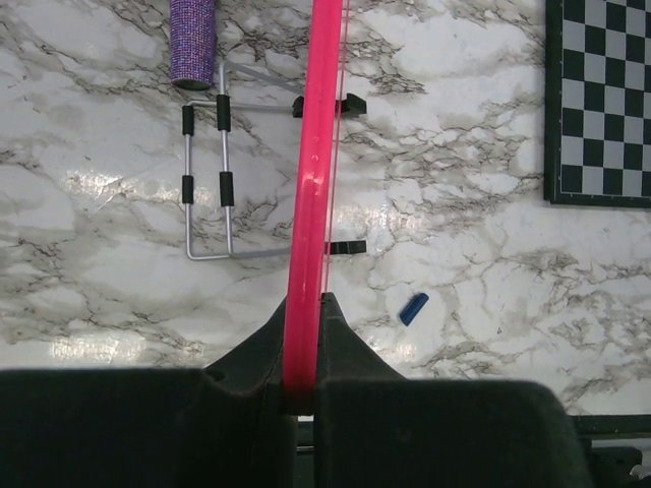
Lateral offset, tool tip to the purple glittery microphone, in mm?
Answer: left by 114
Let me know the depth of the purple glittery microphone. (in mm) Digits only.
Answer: 346
